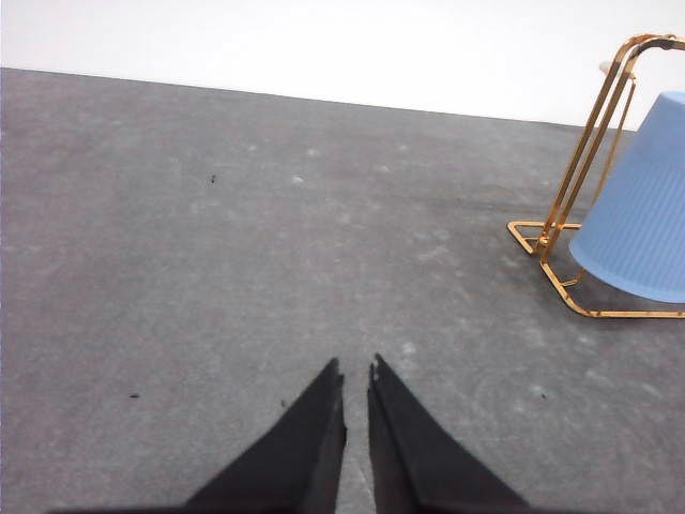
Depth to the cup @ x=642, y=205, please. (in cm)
~28.5 cm
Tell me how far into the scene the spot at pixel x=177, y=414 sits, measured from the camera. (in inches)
~9.2 in
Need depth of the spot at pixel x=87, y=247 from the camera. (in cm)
~33.3 cm
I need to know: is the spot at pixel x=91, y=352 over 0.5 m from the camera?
nope
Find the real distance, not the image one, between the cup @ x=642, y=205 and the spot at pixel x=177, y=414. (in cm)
~27.9 cm
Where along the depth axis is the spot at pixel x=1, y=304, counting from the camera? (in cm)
~27.8 cm
